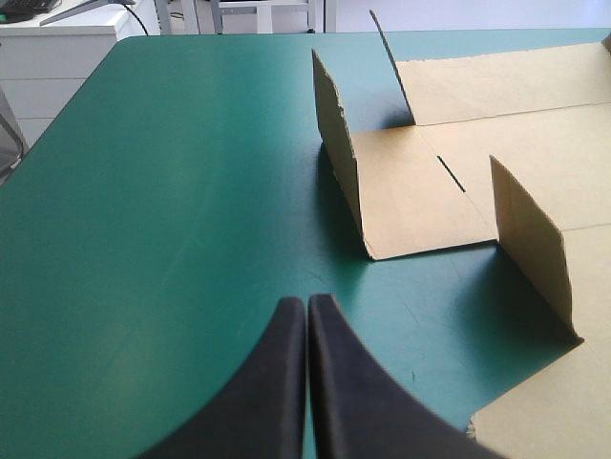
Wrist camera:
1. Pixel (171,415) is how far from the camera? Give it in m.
Somewhere near 0.272 metres.
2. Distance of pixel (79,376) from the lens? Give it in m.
Close to 0.292 metres.
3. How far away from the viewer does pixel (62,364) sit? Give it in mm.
Roughly 298 millimetres from the viewpoint.
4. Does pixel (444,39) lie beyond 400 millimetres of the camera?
yep
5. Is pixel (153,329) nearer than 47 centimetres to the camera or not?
yep
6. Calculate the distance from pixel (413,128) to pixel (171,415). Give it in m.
0.363 metres
